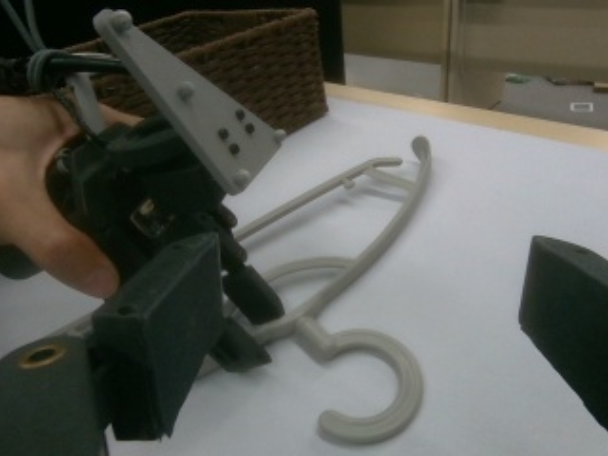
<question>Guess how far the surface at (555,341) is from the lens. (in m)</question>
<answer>about 0.087 m</answer>
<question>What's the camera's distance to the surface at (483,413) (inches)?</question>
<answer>about 7.5 in</answer>
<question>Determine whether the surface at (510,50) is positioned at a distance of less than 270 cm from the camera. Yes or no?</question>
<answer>yes</answer>
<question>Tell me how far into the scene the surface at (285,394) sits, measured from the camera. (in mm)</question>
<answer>about 218 mm</answer>
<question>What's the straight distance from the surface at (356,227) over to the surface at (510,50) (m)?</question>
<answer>about 1.429 m</answer>
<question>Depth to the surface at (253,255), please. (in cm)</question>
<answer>about 31.7 cm</answer>
